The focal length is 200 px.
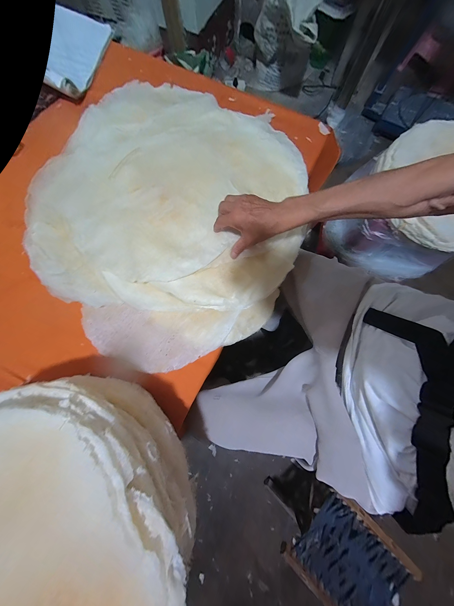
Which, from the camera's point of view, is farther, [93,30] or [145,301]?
[93,30]

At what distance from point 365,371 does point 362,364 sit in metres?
0.013

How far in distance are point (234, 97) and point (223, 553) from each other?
5.121ft

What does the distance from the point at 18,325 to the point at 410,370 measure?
726mm

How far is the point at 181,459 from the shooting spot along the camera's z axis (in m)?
0.307

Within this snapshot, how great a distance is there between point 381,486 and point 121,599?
0.362 meters

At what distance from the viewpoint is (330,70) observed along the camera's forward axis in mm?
1230

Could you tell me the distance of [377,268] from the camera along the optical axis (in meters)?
0.729

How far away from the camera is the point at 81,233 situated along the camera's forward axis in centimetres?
43.6

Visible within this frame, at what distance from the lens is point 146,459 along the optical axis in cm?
25.1

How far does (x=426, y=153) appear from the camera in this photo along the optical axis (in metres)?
0.570

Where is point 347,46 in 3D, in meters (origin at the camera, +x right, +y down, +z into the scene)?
(0.667, -1.416, 1.087)

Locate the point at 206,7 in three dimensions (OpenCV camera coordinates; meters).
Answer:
(-0.105, -1.512, 1.009)

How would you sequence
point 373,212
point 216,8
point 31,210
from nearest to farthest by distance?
point 373,212 < point 31,210 < point 216,8

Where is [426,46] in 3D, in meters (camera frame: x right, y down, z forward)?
(1.166, -1.504, 1.153)

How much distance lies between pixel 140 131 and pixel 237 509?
1.343 meters

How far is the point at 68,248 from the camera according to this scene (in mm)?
445

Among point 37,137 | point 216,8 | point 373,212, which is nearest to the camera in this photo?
point 373,212

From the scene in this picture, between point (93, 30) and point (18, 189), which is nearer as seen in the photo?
point (18, 189)

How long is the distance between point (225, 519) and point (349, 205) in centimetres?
116.3

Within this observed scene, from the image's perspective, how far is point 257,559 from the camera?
2.521 ft

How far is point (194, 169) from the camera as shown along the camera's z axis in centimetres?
45.5

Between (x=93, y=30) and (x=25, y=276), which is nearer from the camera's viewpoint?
(x=25, y=276)
